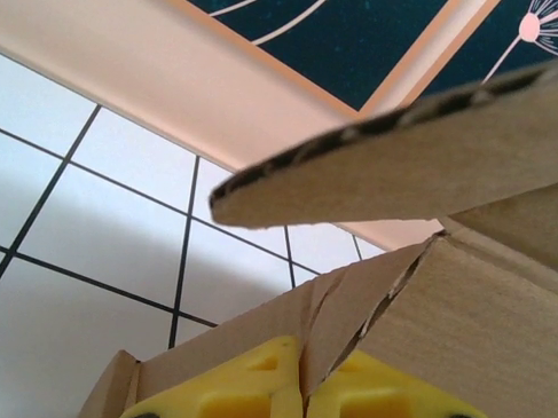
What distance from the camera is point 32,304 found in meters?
0.24

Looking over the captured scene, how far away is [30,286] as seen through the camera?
24.4 centimetres

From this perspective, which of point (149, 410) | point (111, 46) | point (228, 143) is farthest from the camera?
point (228, 143)

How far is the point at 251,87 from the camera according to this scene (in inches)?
17.86

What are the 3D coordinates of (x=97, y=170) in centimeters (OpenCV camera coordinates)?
(-13.7, -3.0, 34.5)

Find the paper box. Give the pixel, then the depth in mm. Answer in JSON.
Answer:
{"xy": [521, 313], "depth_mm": 83}

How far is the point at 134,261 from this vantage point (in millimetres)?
299

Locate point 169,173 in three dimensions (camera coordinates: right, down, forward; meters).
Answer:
(-0.095, -0.031, 0.395)

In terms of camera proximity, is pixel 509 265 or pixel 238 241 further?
pixel 238 241

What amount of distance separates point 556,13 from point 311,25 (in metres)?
0.24

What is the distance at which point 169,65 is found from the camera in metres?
0.43

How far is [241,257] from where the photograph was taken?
37.0 cm

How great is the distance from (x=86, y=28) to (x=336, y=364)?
16.74 inches

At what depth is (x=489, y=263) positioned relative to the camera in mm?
73

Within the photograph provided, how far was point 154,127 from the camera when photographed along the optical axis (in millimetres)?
446

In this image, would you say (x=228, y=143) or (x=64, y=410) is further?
(x=228, y=143)

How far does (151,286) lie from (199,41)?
9.66 inches

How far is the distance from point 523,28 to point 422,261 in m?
0.47
